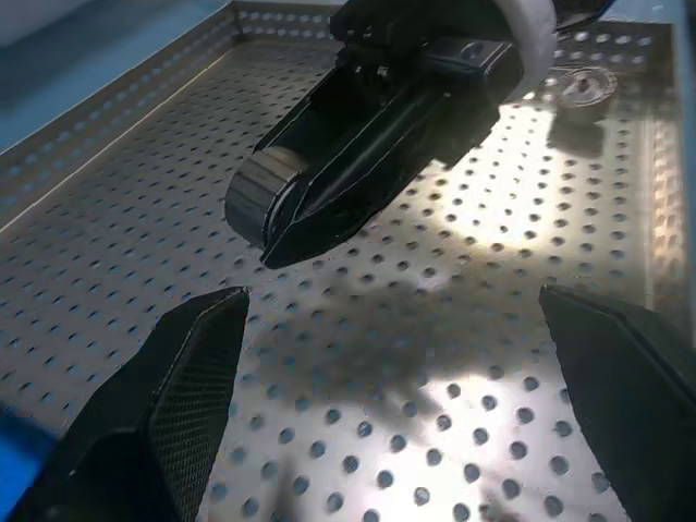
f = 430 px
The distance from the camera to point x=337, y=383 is 20.1 cm.
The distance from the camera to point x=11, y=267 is 28.2 cm.
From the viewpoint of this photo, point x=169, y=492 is 6.2 cm away.
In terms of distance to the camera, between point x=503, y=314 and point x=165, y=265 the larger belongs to point x=165, y=265.
